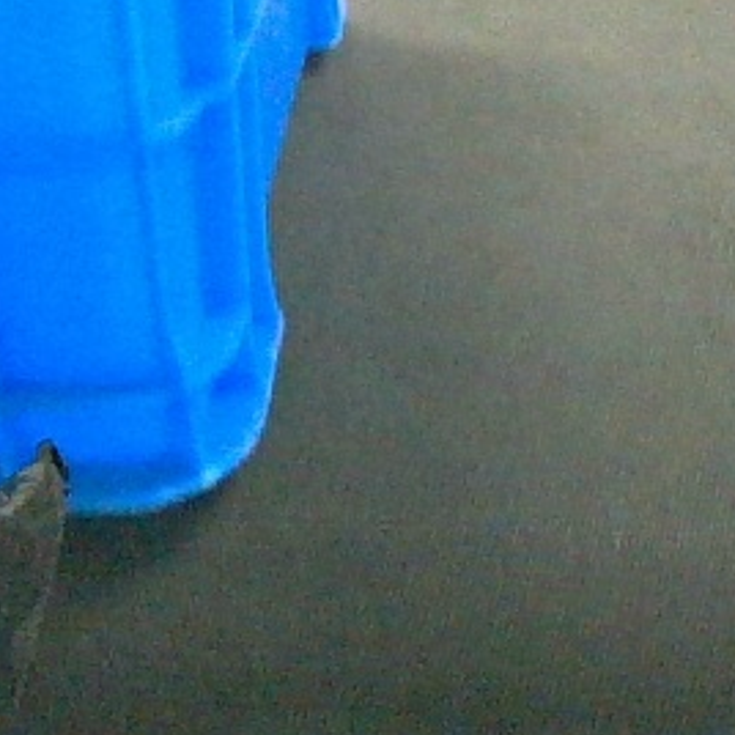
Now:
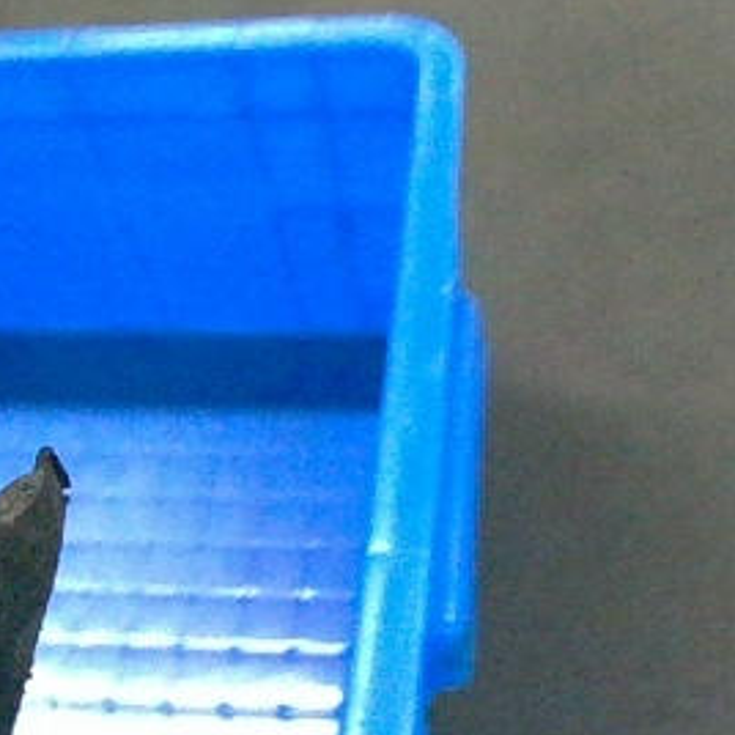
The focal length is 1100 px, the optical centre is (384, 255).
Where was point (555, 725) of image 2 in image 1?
[412, 194]
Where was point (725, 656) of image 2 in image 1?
[586, 159]
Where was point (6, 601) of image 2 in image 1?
on the gripper
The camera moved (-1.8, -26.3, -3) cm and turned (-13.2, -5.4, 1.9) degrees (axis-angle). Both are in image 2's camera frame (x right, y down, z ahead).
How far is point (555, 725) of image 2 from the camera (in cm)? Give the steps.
Match in image 1: (412, 194)
Lens distortion: small
With the camera's turn undone = (412, 194) rotated by (13.2, 5.4, -1.9) degrees = (514, -72)
Disparity in y = -72 - 725 = -797 px
Pixels from centre = -72 - 255 = -327 px
Depth = (focal length * move down - pixels from centre * move ahead) / disparity = (1100 * (-26.3) - (-327) * (-3)) / (-797) = (-28930 - 981) / (-797) = -29911 / (-797) = 37.5 cm
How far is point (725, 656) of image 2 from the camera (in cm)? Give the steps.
Match in image 1: (586, 159)
Lens distortion: small
With the camera's turn undone = (586, 159) rotated by (13.2, 5.4, -1.9) degrees = (701, -121)
Disparity in y = -121 - 656 = -777 px
Pixels from centre = -121 - 255 = -376 px
Depth = (focal length * move down - pixels from centre * move ahead) / disparity = (1100 * (-26.3) - (-376) * (-3)) / (-777) = (-28930 - 1128) / (-777) = -30058 / (-777) = 38.7 cm
